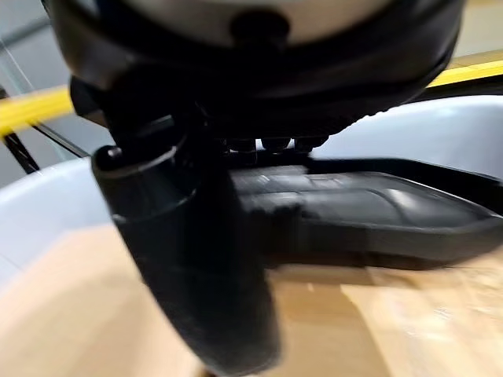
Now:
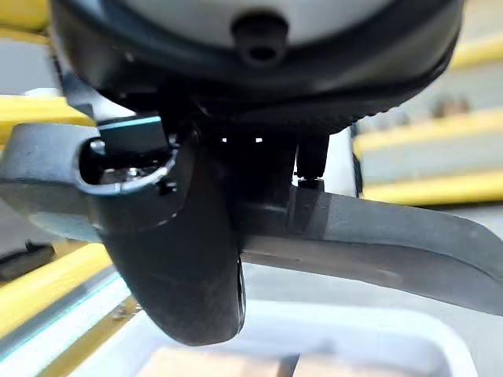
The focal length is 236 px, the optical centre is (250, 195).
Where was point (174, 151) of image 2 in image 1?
moved
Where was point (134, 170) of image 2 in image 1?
moved
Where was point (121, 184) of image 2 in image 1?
moved
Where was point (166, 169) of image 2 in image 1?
moved
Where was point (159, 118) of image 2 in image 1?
moved
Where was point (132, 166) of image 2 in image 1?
moved
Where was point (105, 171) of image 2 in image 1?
moved
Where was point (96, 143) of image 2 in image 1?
on the gripper
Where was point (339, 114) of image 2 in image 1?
on the gripper
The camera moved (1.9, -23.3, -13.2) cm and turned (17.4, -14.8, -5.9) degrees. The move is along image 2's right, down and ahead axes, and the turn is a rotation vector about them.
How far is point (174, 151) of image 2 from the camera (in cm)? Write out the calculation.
Match in image 1: it moved, so can't triangulate
Estimated depth: about 6.5 cm
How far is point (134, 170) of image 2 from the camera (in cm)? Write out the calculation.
Match in image 1: it moved, so can't triangulate
Estimated depth: about 6.7 cm
